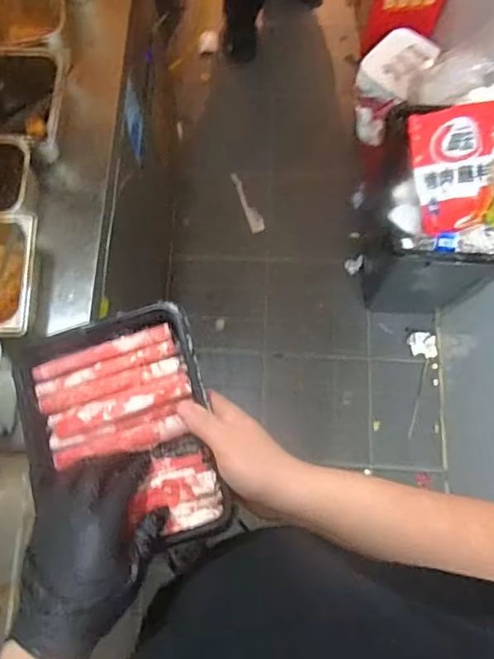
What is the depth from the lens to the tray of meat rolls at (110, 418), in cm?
49.6
